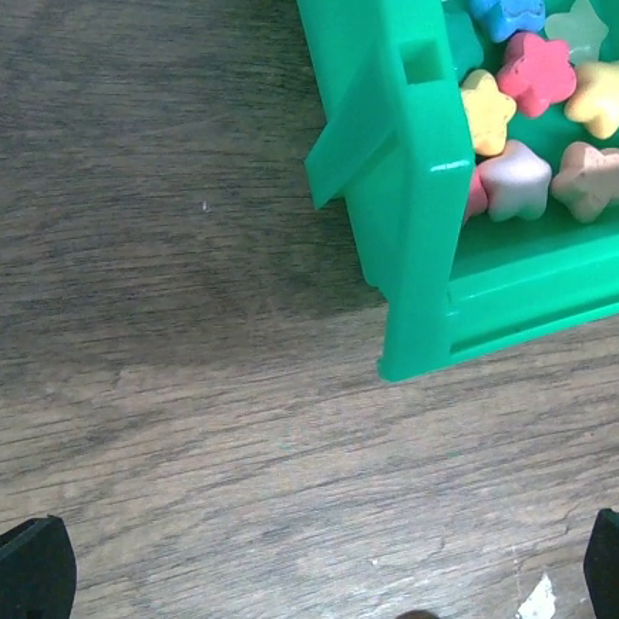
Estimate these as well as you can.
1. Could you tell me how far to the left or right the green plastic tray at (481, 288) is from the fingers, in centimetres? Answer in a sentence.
To be in line with the green plastic tray at (481, 288), the fingertips should slide 3.5 cm right.
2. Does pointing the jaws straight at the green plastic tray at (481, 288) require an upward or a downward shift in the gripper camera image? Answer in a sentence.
For the jaws to point directly at the green plastic tray at (481, 288), the camera frame direction is up.
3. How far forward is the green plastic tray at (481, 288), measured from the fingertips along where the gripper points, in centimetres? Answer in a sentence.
Counting only the direction the gripper points, the green plastic tray at (481, 288) is ahead of the jaw tips by 5.0 cm.
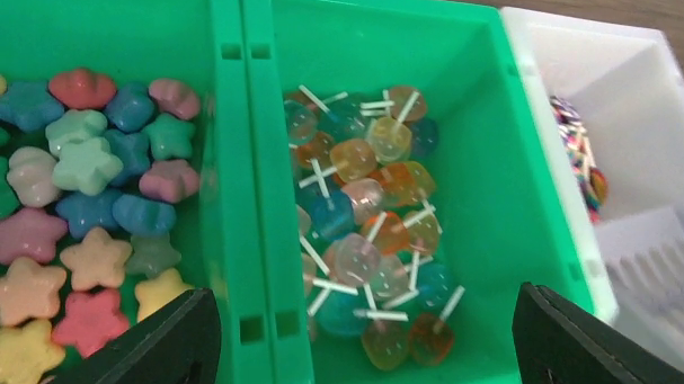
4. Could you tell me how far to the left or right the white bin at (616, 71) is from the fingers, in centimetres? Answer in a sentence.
To be in line with the white bin at (616, 71), the fingertips should slide 15.5 cm right.
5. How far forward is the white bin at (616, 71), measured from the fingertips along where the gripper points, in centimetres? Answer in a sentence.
Counting only the direction the gripper points, the white bin at (616, 71) is ahead of the jaw tips by 19.6 cm.
